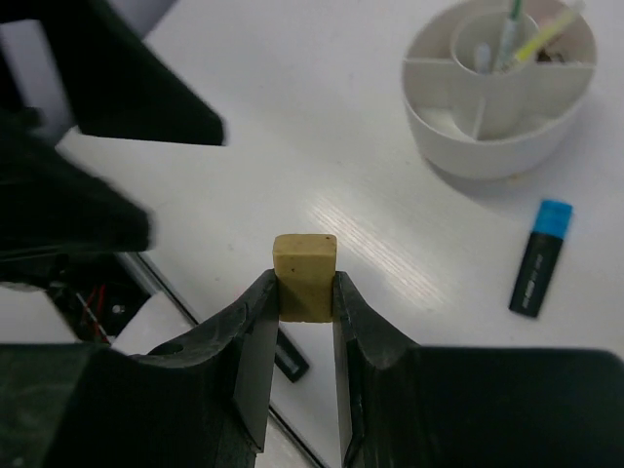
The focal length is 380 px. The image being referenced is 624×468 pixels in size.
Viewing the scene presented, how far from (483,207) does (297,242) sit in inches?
11.37

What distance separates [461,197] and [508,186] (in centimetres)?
4.4

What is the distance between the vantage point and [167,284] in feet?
1.531

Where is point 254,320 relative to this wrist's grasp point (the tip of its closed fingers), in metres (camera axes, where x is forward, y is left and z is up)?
(-0.054, 0.011, -0.003)

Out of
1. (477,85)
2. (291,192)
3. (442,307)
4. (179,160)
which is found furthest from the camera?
(179,160)

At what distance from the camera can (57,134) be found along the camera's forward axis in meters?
0.651

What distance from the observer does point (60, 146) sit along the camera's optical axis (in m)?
0.616

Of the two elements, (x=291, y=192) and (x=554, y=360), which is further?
(x=291, y=192)

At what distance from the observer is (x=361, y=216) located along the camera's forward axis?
1.340 feet

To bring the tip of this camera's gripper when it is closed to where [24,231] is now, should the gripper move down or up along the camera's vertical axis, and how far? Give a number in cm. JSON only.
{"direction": "up", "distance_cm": 1.9}

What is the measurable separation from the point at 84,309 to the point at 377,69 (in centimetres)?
47.5

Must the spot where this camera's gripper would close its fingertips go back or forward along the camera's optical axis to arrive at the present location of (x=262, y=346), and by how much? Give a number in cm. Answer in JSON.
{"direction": "back", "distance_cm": 4.3}

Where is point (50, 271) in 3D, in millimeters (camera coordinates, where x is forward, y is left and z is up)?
(412, 295, -44)

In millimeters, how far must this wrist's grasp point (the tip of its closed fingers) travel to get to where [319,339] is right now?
253

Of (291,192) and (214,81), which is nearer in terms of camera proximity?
(291,192)

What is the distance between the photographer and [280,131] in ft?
1.565

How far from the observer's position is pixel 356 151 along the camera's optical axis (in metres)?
0.434

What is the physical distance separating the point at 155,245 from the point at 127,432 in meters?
0.487

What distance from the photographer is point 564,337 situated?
31.7 cm

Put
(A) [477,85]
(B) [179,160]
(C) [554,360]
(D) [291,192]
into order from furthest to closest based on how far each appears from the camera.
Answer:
(B) [179,160] > (D) [291,192] > (A) [477,85] > (C) [554,360]

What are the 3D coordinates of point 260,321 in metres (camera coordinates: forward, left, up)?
(0.103, 0.016, -0.024)

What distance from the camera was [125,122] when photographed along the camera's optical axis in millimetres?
180

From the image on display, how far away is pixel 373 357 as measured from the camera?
68 millimetres

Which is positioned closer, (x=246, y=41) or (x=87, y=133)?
(x=87, y=133)

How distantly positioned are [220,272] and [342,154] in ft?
0.644

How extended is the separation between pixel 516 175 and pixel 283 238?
1.024 ft

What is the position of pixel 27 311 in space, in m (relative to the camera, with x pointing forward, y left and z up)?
(0.530, 0.411, -0.113)
